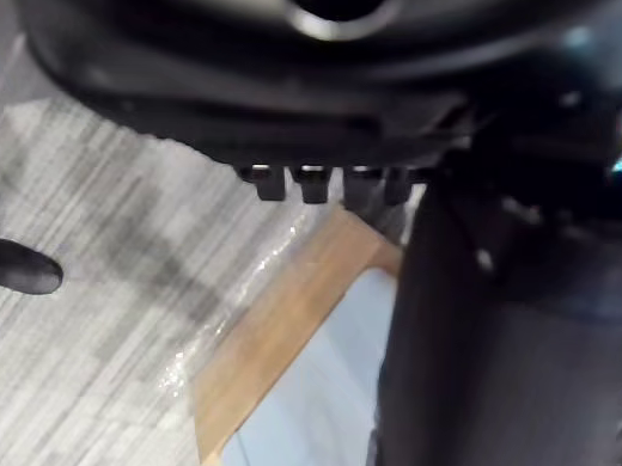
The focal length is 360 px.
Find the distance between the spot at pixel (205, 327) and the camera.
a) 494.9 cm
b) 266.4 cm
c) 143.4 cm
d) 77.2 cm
d)
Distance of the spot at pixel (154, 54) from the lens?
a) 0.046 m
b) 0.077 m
a)
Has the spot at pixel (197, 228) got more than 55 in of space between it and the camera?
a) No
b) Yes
a)
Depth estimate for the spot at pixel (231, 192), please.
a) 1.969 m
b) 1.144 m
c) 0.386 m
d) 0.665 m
d)
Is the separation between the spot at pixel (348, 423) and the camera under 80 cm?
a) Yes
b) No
a)
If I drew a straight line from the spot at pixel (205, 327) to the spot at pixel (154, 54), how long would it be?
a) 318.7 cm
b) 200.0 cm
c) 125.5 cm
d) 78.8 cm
d)
